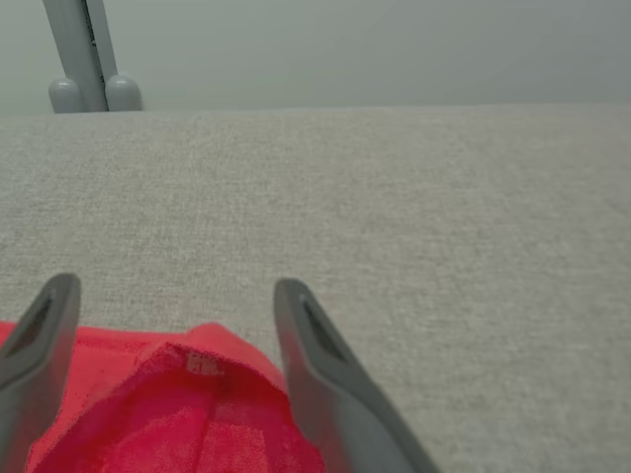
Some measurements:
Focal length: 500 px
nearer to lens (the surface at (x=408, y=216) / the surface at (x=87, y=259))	The surface at (x=87, y=259).
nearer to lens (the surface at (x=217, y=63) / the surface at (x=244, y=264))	The surface at (x=244, y=264).
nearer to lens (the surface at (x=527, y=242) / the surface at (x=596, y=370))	The surface at (x=596, y=370).
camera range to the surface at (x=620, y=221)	20.3cm.
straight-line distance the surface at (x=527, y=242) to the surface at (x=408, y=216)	3.9cm.
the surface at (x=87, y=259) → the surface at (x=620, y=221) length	18.8cm.
